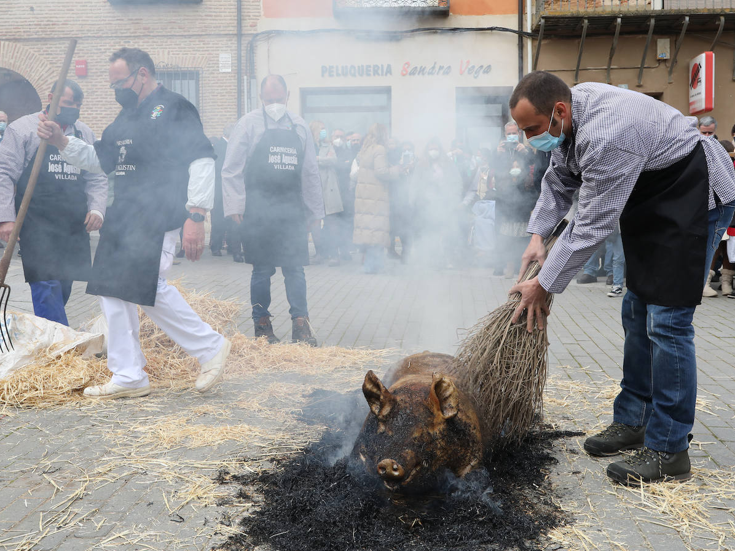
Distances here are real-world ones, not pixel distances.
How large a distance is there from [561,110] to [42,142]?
3.46 metres

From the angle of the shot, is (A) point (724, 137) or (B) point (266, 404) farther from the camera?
(A) point (724, 137)

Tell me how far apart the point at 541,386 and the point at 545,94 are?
143 centimetres

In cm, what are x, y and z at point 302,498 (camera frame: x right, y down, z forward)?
(-27, 93, 272)

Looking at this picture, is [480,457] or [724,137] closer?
[480,457]

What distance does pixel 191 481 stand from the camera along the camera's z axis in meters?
3.00

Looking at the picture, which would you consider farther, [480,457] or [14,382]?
[14,382]

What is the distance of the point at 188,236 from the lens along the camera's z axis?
14.9 feet

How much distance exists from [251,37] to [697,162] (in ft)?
47.0

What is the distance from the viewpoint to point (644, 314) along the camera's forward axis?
10.8 feet

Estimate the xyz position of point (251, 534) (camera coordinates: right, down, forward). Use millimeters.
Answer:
(-446, 993, 2489)

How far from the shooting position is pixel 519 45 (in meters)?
13.2

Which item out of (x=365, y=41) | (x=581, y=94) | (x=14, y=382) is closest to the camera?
(x=581, y=94)

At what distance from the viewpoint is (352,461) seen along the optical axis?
2837 millimetres

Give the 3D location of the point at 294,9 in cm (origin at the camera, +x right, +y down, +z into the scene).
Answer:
(-116, -422, 1034)

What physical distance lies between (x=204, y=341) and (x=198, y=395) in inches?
15.4

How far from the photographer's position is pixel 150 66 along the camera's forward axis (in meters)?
4.38

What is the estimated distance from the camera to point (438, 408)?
2694mm

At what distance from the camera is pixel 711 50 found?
15.8 metres

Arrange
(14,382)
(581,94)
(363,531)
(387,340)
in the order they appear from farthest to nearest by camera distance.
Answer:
(387,340) > (14,382) > (581,94) > (363,531)

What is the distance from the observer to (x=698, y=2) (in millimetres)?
15913

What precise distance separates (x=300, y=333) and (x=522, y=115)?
349 cm

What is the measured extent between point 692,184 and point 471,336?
1.25 m
